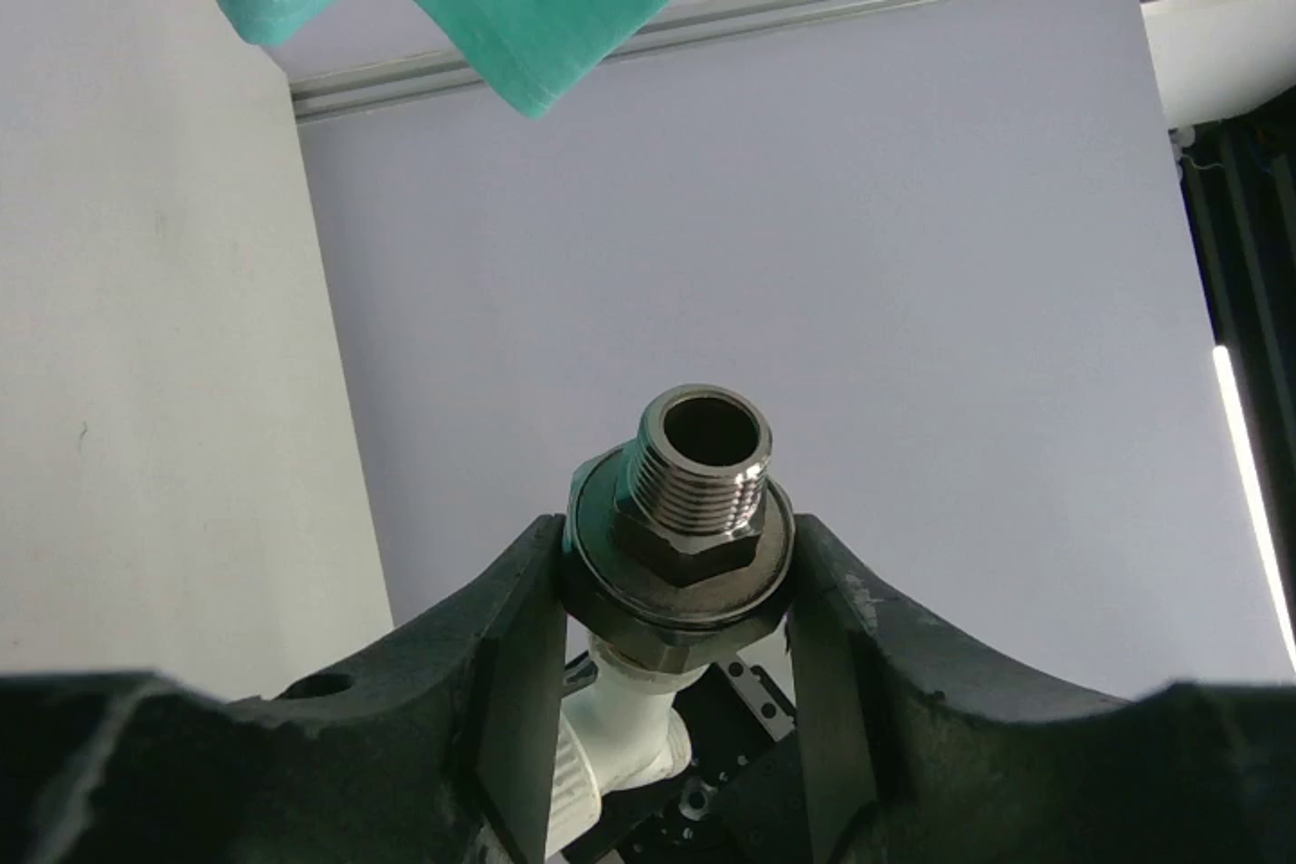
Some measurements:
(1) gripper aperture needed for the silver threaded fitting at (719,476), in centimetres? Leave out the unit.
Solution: 2.1
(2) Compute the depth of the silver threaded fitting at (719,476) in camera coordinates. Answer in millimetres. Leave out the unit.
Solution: 110
